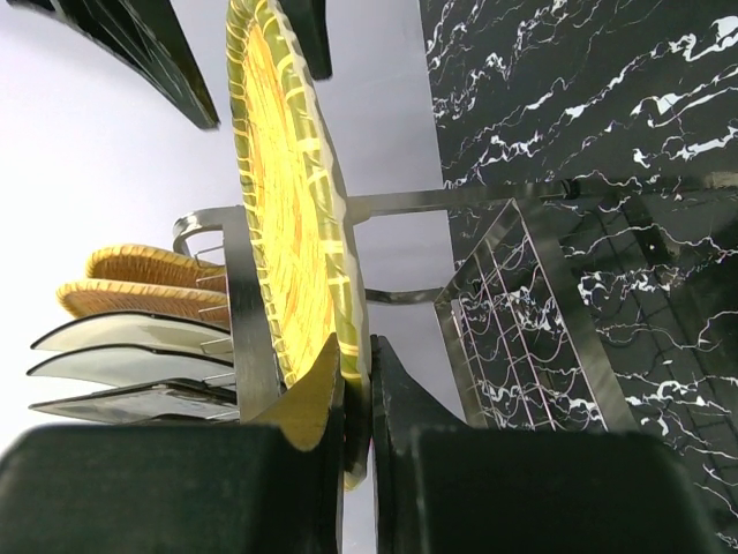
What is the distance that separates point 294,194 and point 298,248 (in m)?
0.03

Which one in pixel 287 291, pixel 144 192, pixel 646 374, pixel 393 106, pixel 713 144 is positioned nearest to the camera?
pixel 287 291

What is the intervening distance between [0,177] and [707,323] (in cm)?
87.6

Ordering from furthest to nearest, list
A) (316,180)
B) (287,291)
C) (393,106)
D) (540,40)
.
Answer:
(393,106), (540,40), (287,291), (316,180)

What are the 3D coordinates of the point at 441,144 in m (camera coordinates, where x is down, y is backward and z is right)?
(-0.242, -0.797, 0.125)

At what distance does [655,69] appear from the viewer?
1.232ft

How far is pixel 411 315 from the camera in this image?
772 millimetres

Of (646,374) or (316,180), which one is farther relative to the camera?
(646,374)

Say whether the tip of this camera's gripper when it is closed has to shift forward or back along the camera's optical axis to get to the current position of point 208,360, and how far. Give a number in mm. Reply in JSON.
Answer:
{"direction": "forward", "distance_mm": 195}

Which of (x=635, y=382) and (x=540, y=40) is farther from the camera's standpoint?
(x=540, y=40)

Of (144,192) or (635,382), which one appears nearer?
(635,382)

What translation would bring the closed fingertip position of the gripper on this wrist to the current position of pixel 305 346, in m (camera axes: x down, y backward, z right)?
(0.013, -0.072, -0.030)

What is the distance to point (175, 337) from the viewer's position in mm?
339

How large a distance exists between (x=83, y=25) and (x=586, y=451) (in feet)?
0.83

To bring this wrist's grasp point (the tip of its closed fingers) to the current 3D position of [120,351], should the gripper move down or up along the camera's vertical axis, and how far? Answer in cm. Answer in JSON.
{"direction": "down", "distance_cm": 3.5}

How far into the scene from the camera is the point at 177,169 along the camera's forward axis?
0.70 meters

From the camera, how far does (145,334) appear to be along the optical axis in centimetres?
33.2

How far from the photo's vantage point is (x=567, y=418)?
53.7cm

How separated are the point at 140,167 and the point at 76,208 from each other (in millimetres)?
109

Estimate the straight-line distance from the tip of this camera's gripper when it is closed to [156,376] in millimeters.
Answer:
255

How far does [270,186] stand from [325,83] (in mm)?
624

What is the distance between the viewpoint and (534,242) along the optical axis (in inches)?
17.25

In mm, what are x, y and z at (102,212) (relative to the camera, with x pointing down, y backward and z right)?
(-103, -672, -405)

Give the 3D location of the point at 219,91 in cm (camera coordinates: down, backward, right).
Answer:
(-30.5, -72.0, -24.3)

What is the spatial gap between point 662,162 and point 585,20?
174mm

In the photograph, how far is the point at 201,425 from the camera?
0.04 meters

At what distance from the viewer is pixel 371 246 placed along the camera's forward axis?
763 mm
